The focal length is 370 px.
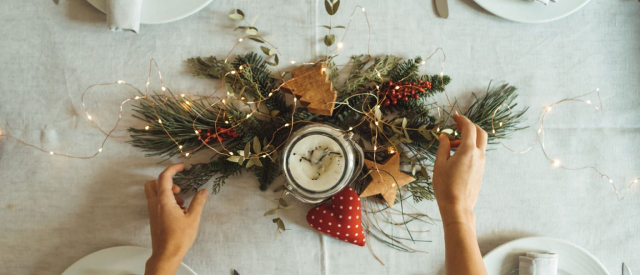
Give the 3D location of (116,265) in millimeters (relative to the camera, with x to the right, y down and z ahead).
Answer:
(-441, 277, 811)

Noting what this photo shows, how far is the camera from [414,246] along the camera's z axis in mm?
841

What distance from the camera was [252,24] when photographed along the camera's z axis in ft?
2.65

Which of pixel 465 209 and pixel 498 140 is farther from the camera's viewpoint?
pixel 498 140

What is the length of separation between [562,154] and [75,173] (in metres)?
1.09

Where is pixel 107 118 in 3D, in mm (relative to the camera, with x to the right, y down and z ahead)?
(-470, -42, 828)

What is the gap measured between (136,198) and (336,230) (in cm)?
45

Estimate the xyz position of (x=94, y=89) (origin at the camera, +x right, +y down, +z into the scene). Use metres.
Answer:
(-0.50, -0.11, 0.83)

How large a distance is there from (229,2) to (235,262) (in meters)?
0.57

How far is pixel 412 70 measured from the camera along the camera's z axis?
0.78 metres

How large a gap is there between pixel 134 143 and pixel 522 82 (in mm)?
874

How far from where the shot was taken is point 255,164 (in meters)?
0.77

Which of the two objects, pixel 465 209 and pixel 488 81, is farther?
pixel 488 81

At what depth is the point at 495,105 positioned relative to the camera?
81 cm

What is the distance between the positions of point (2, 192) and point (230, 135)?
54 centimetres

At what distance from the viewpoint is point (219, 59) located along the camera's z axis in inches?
32.4

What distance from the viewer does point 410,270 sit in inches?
33.2

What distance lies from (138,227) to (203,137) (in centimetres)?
26

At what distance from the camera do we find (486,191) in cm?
84

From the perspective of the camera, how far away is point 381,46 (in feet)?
2.72
